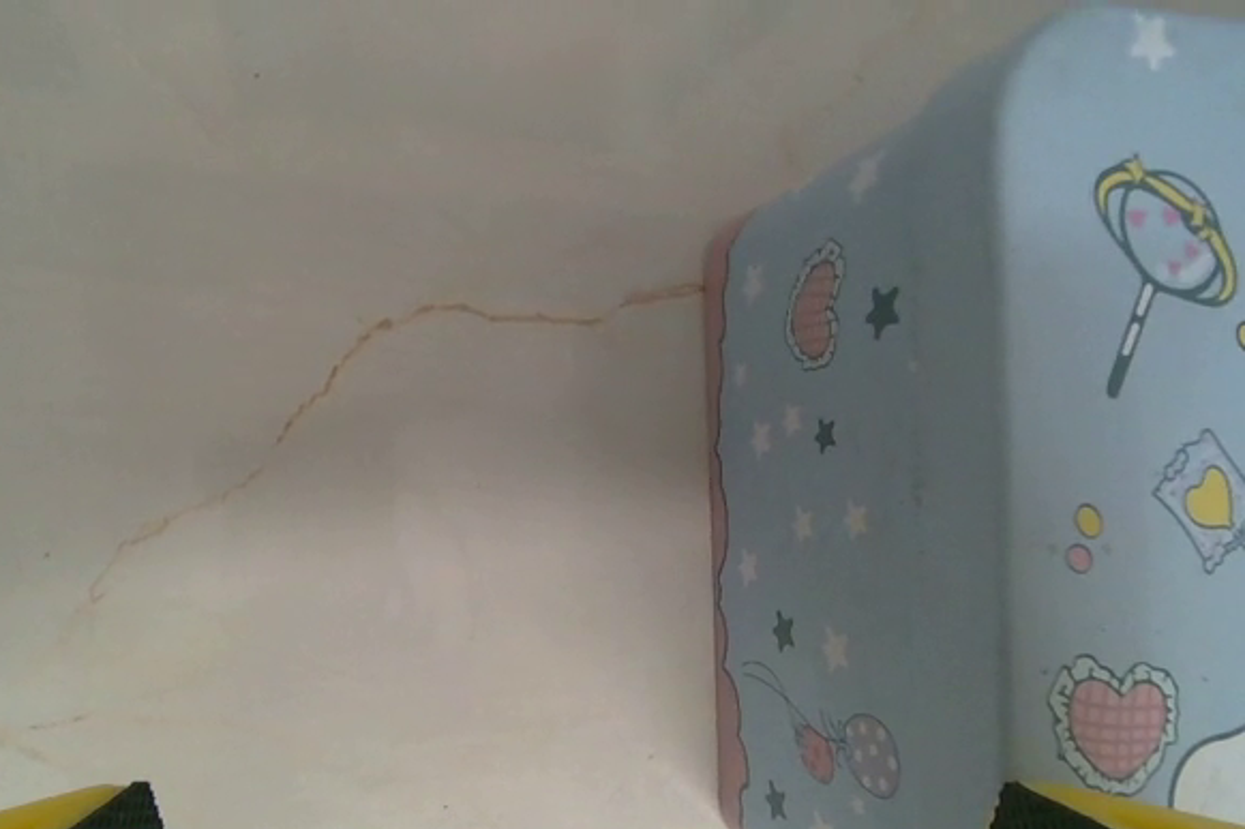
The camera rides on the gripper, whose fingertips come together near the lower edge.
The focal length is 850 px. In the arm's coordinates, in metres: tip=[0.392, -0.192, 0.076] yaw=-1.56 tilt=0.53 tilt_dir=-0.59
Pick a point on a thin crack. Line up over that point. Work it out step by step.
Thin crack: pixel (346, 365)
Where the gripper would land: (470, 707)
Gap right in the picture ≈ -0.020 m
Gap up in the picture ≈ 0.059 m
Picture right, in the arm's axes = (cos(yaw), sin(yaw)) = (cos(-1.56), sin(-1.56)) = (0.011, -1.000)
Picture up, in the arm's axes = (-sin(yaw), cos(yaw)) = (1.000, 0.011)
Move = gap right · picture right + gap up · picture up = -0.020 · (0.011, -1.000) + 0.059 · (1.000, 0.011) = (0.059, 0.021) m
Goal = tip + move = (0.392, -0.192) + (0.059, 0.021) = (0.451, -0.171) m
Distance to move = √(0.059² + 0.021²) = 0.063 m
Lined up before the move (within 0.02 m)? 0.063 ≥ 0.02, so no
